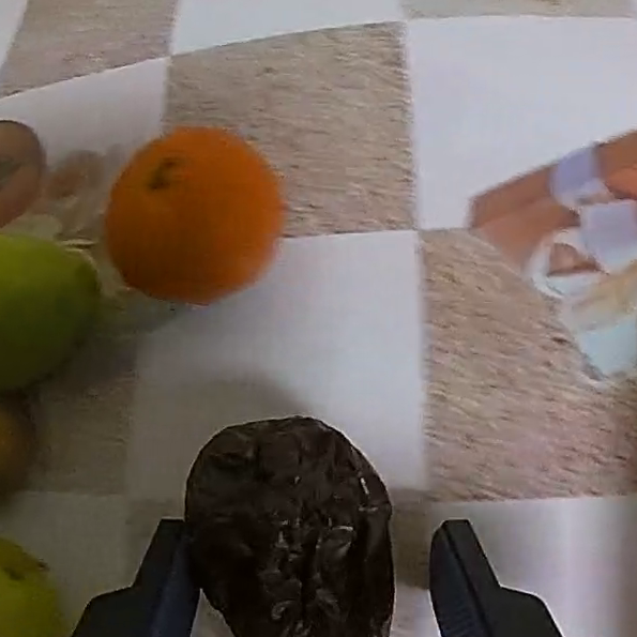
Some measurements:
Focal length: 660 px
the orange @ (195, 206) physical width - 37 mm
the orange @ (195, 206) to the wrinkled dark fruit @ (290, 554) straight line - 69 mm
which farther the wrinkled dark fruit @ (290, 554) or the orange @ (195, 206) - the orange
